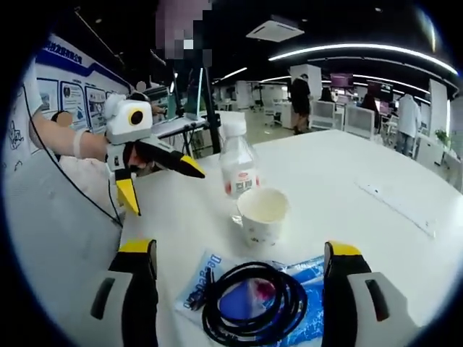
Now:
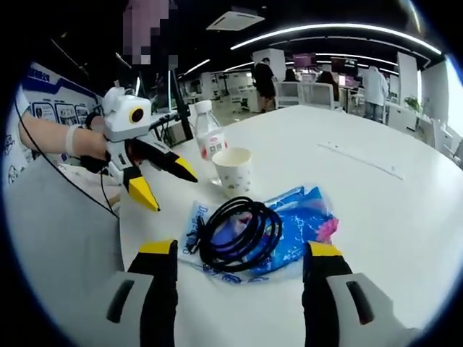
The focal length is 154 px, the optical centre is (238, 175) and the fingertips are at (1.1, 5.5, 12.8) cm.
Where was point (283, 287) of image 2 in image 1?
out of view
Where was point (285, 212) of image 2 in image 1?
[314, 287]
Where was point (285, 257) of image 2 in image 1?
[299, 335]
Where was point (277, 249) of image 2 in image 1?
[294, 329]
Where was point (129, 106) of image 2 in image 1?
[128, 109]
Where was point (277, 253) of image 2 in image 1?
[294, 332]
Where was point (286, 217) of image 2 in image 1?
[314, 293]
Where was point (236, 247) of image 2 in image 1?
[249, 327]
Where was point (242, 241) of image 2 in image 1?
[257, 324]
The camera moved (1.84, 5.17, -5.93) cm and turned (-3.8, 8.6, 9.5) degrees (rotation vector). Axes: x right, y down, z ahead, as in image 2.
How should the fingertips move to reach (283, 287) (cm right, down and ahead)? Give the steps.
Same point in image 1: out of view, so can't triangulate
Depth ≈ 14.0 cm
Right of the camera ≈ 5.4 cm
Down from the camera ≈ 13.2 cm
Offset = (right, down, depth) - fingertips = (5.4, 13.2, 14.0) - (1.1, 5.5, 12.8) = (4.3, 7.7, 1.2) cm
Would the fingertips close on that exact spot? no
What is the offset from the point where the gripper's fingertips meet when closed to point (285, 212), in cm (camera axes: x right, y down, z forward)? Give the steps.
Same point in image 1: (314, 287)
Lens distortion: too large to triangulate
Depth ≈ 19.8 cm
Right of the camera ≈ 6.4 cm
Down from the camera ≈ 5.0 cm
Offset = (right, down, depth) - fingertips = (6.4, 5.0, 19.8) - (1.1, 5.5, 12.8) = (5.3, -0.5, 7.0) cm
Would the fingertips close on that exact spot? no
